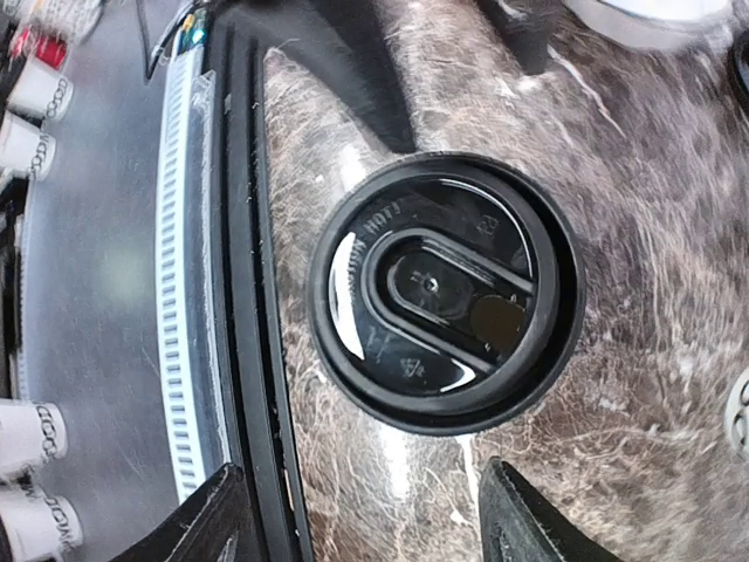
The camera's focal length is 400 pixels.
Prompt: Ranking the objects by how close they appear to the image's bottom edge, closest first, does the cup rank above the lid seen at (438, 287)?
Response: yes

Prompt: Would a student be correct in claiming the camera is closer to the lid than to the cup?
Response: yes

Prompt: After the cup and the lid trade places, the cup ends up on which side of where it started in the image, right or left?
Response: right

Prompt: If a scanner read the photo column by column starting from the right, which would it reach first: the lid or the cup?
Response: the lid

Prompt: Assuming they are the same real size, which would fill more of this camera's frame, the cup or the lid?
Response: the lid

